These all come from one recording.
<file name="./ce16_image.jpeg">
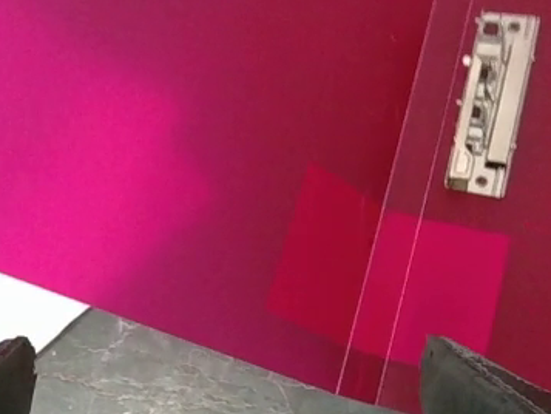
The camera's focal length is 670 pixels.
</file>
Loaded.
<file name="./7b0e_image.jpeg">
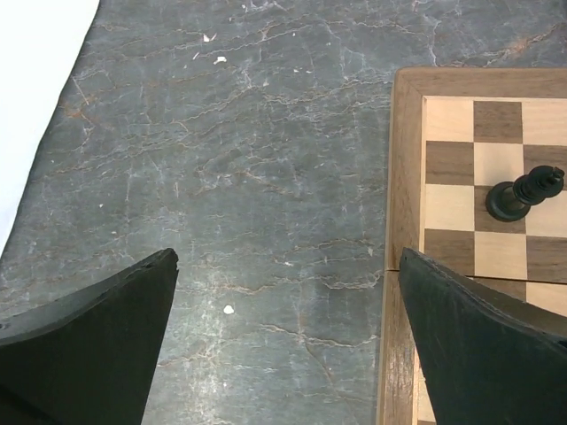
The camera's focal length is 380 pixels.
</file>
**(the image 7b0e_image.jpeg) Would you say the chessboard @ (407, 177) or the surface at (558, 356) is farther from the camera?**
chessboard @ (407, 177)

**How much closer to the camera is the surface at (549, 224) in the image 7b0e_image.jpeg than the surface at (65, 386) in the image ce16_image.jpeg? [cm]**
8.5

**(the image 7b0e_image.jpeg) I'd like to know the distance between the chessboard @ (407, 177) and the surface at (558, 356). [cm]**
20.2

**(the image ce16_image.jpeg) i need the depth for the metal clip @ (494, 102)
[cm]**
34.2

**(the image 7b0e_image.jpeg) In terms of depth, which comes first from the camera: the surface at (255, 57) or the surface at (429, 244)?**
surface at (429, 244)

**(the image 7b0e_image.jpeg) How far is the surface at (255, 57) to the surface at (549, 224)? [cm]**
24.6

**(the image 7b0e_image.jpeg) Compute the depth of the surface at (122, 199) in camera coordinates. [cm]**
31.0

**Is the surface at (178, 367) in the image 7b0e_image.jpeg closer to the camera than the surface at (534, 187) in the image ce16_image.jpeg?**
yes

